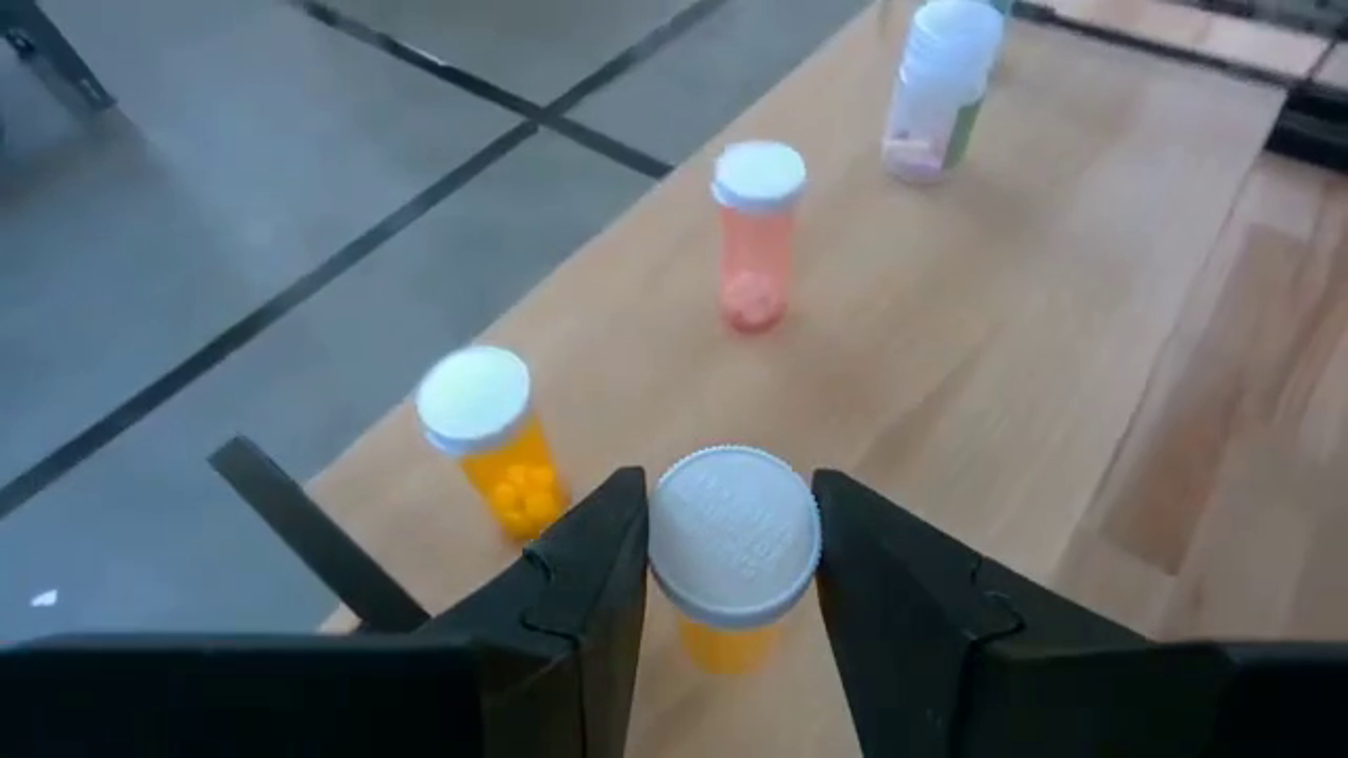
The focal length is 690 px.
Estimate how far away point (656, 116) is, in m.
1.851
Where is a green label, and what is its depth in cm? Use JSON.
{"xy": [961, 133], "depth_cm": 26.8}
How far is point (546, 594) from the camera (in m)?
0.065
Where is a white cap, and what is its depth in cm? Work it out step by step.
Pixel: (738, 540)
Endpoints: (735, 447), (735, 628)
Apparent span = 628 − 447 = 181 px
Physical span ≈ 2.7 cm
Distance = focal length × physical span ÷ apparent span = 690 × 2.7 ÷ 181 = 10.3 cm
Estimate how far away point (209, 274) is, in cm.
162.2
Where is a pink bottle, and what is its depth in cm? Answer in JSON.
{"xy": [761, 167], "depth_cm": 20.1}
